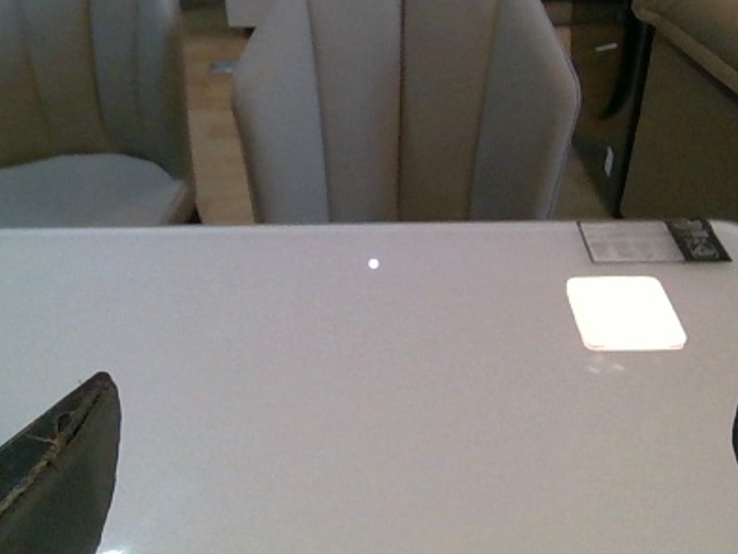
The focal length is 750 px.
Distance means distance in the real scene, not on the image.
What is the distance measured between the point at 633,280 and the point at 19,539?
27.64 inches

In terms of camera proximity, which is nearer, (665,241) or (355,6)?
(665,241)

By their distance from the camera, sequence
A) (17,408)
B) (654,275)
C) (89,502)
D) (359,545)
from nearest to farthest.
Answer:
(89,502), (359,545), (17,408), (654,275)

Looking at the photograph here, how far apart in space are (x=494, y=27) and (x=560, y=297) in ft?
1.62

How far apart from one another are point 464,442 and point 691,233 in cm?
37.4

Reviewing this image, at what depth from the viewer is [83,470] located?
89mm

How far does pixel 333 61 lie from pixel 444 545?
29.77 inches

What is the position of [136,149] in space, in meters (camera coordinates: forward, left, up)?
(1.483, 0.466, 0.256)

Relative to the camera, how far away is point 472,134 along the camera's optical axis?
1.11 m

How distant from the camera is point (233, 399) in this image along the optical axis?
59.2 centimetres

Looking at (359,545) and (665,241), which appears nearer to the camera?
(359,545)

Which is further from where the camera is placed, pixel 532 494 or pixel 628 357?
pixel 628 357

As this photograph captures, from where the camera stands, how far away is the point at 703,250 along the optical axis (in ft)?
2.43

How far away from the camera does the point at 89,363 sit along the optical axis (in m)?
0.63

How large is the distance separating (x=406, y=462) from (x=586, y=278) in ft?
0.95

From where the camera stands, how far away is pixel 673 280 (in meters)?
0.72

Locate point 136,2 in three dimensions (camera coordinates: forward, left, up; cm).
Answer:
(129.3, 41.2, 48.5)

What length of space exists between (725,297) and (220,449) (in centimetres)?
47.5

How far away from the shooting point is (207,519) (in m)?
0.49

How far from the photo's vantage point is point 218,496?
0.51 m

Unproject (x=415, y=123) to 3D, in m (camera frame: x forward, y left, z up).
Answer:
(1.118, -0.071, 0.232)

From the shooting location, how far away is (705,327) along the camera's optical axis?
2.171 ft

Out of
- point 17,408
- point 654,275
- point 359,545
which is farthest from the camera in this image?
point 654,275
